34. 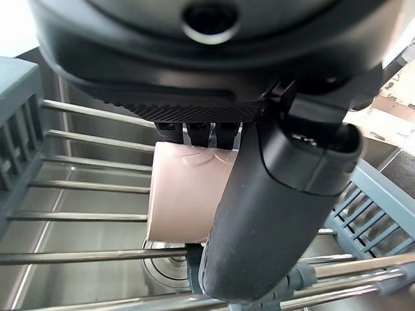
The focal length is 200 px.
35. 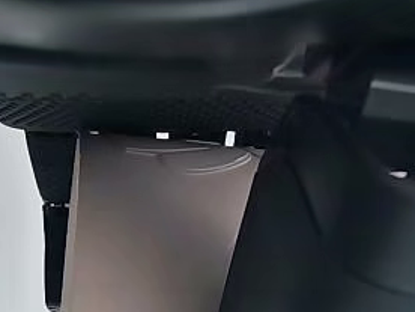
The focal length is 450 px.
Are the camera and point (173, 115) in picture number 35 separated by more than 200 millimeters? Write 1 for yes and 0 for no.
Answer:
0
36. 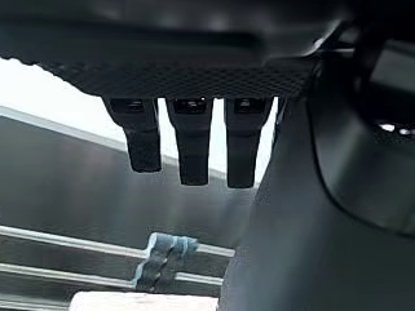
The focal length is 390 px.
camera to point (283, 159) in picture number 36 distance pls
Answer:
~76 millimeters
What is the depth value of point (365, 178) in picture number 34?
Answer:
~228 millimeters
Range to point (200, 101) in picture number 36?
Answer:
~106 millimeters
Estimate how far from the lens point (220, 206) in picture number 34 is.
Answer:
~96 millimeters
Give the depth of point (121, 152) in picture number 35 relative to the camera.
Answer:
~93 millimeters
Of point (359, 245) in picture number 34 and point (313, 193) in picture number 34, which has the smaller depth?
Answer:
Point (313, 193) in picture number 34
